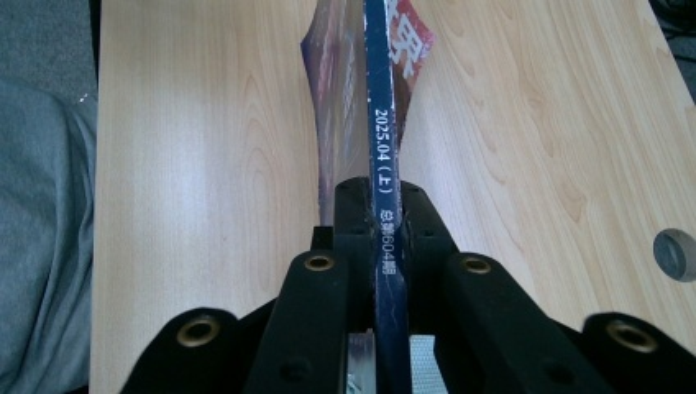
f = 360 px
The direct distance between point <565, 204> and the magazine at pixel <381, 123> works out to 314 millimetres.
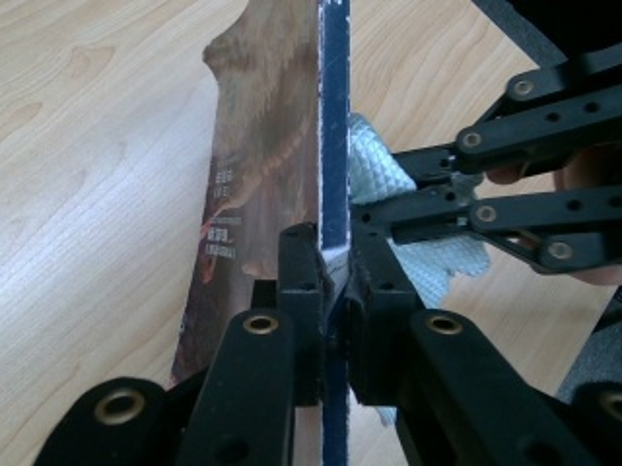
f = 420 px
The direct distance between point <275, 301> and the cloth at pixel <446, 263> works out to 110 millimetres.
